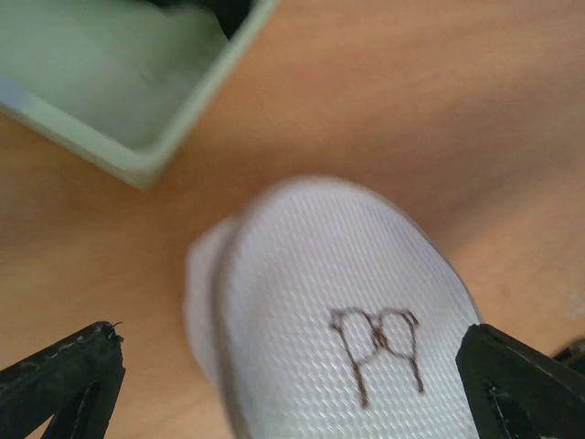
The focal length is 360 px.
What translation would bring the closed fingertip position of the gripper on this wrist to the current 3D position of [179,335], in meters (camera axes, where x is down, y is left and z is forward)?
(0.048, 0.077, 0.151)

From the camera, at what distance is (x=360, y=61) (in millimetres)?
364

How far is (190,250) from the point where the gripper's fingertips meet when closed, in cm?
18.2

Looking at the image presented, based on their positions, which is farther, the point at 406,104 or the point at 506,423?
the point at 406,104

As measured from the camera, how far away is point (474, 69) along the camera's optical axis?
0.433 meters

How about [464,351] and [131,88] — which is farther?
[131,88]

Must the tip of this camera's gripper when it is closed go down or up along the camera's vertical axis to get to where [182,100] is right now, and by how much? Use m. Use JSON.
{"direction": "up", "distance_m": 0.124}

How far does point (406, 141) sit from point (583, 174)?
295 mm

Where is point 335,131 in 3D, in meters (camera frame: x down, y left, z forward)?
(-0.080, -0.043, 0.333)

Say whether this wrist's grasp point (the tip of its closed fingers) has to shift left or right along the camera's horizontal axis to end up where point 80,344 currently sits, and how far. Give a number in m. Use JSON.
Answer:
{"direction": "left", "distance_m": 0.047}

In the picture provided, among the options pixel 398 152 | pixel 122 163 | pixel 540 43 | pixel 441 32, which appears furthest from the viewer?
pixel 540 43

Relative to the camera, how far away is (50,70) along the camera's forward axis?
0.804 ft

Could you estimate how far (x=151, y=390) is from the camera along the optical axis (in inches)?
9.17

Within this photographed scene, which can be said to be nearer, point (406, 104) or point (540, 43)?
point (406, 104)

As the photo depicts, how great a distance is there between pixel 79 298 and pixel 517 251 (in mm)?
421

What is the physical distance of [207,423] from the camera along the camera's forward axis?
0.790 feet

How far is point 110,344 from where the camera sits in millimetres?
87

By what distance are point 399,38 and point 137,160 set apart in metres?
0.337

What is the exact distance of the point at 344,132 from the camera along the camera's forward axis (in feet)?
1.105

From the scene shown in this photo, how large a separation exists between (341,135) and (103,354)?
0.945ft

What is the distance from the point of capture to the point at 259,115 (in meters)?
0.306

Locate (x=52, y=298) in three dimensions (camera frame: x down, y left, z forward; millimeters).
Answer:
(51, 149, 223)

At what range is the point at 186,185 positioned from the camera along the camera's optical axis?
0.886 ft

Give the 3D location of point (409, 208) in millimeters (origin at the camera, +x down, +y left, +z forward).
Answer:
(-8, -117, 348)

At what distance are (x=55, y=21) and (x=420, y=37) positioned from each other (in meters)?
0.358

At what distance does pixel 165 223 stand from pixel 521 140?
1.405 ft

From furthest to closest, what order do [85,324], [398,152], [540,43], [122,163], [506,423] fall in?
[540,43], [398,152], [85,324], [122,163], [506,423]
